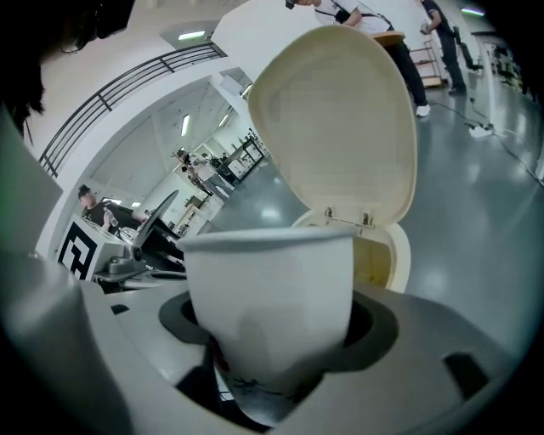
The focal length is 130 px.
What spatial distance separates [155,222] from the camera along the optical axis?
907 millimetres

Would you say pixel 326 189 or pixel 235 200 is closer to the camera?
pixel 326 189

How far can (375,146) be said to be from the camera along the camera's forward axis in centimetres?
9.7

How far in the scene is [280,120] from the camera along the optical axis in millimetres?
139

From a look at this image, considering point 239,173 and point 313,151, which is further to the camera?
point 239,173

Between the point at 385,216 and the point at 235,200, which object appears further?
the point at 235,200

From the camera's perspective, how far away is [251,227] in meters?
1.262

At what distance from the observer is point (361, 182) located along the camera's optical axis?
0.461ft

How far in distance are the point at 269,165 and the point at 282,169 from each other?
7.100 ft

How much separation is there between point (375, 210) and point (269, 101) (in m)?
0.195

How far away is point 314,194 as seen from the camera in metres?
0.221

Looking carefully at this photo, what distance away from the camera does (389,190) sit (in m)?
0.116

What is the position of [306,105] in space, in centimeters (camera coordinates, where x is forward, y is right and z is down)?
(10.4, 3.4, -11.1)

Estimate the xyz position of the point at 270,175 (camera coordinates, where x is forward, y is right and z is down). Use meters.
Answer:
(1.823, -0.033, -0.596)

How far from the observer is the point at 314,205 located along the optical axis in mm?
240

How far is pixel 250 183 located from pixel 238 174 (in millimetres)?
783

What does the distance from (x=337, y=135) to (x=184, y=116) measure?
4295 millimetres

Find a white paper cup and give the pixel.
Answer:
[268, 297]
